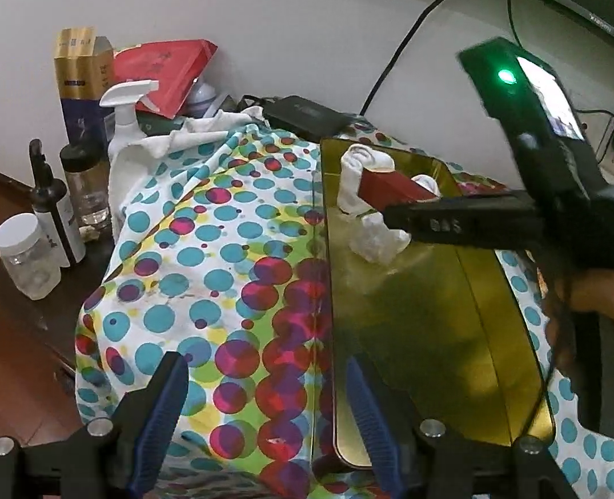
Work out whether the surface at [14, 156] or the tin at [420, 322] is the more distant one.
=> The surface at [14, 156].
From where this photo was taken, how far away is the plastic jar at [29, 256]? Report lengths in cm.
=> About 34.8 centimeters.
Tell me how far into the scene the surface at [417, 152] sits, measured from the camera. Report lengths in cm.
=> About 53.1 centimeters.
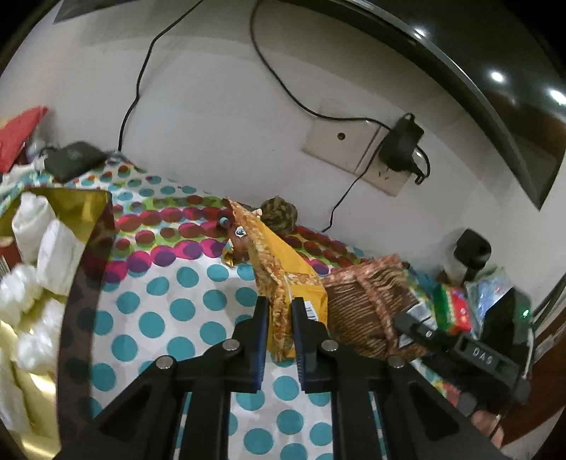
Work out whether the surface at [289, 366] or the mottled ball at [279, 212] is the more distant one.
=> The mottled ball at [279, 212].
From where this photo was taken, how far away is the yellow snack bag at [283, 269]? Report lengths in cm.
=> About 12.5 centimeters.
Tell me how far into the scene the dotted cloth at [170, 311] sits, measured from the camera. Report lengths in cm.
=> About 17.5 centimeters.
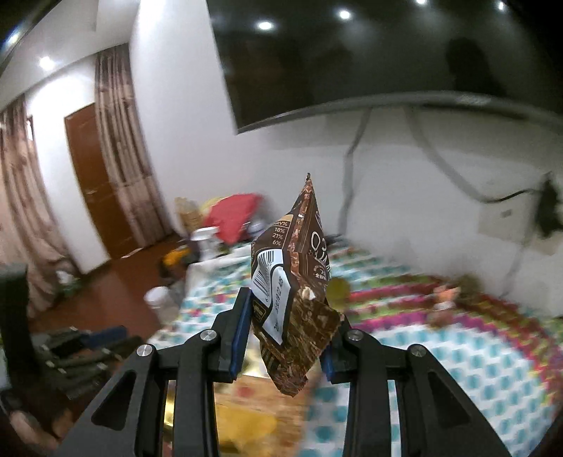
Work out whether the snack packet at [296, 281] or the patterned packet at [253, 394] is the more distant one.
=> The patterned packet.
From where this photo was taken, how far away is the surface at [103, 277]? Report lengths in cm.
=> About 199.0 centimeters.
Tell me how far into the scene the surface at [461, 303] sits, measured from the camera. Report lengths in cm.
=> About 26.4 centimeters.
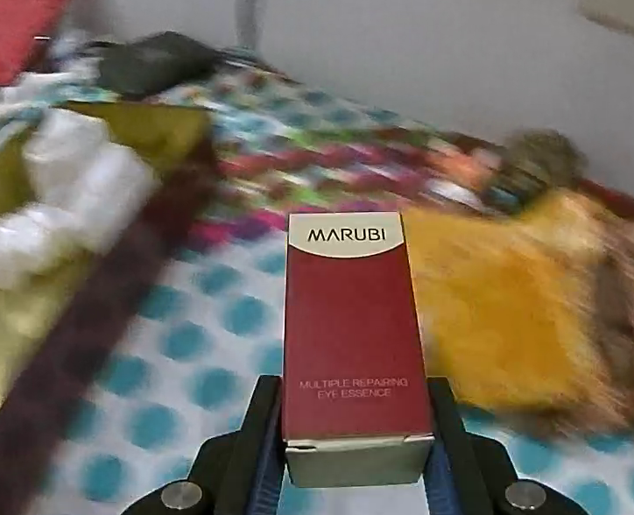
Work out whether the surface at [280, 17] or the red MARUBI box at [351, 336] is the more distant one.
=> The surface at [280, 17].
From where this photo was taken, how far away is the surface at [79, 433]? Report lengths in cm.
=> About 23.1 centimeters.
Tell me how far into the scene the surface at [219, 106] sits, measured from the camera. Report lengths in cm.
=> About 45.6 centimeters.
